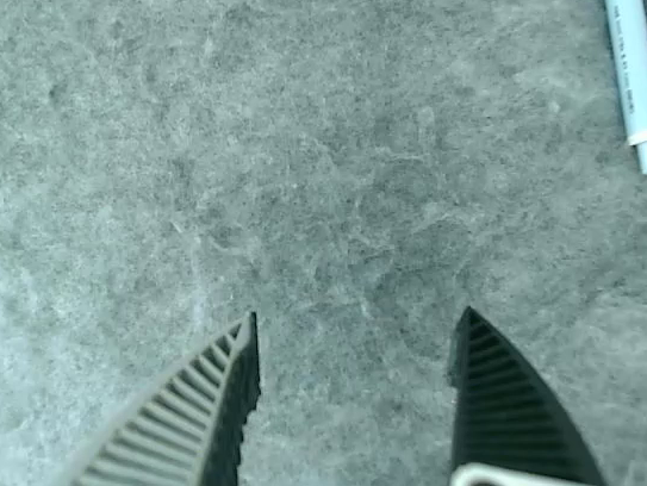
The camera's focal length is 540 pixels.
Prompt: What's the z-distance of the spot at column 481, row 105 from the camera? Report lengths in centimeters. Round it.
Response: around 18 cm

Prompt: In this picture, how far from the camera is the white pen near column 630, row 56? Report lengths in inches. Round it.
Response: around 7 in

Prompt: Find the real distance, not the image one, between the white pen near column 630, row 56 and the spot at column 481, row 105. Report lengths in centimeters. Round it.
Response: around 5 cm

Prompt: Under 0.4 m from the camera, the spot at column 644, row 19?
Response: yes

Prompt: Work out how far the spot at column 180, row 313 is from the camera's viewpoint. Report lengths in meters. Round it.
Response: around 0.17 m

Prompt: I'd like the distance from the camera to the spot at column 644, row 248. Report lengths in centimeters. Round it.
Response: around 17 cm

